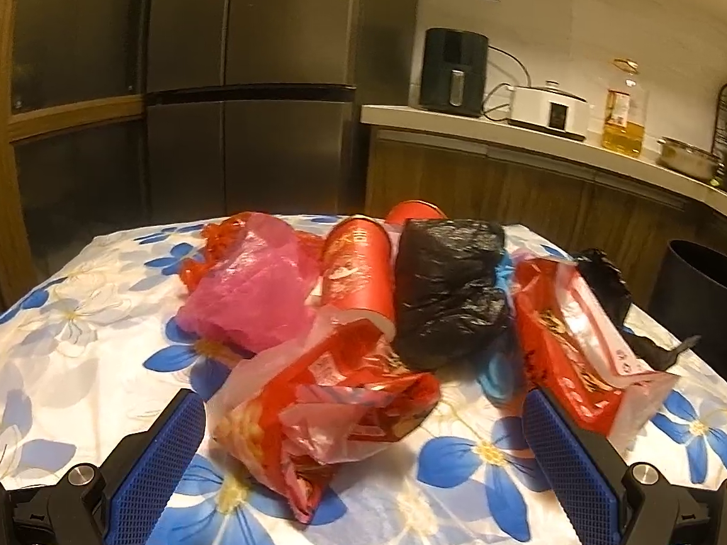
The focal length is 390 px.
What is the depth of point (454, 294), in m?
0.257
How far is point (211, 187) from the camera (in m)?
1.066
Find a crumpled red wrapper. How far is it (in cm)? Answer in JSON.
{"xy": [326, 416], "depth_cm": 15.6}
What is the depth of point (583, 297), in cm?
25.9
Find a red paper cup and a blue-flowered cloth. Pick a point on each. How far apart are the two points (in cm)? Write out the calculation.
Red paper cup: pixel (357, 271), depth ≈ 26.5 cm
Blue-flowered cloth: pixel (49, 328), depth ≈ 23.9 cm
Gap across the image ≈ 25.3 cm
Depth gap = 26.5 - 23.9 = 2.6 cm
Straight-line distance = √(gap across the image² + depth gap²) = √(25.3² + 2.6²) = 25.4 cm
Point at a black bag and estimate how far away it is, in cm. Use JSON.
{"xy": [445, 290], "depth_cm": 25.8}
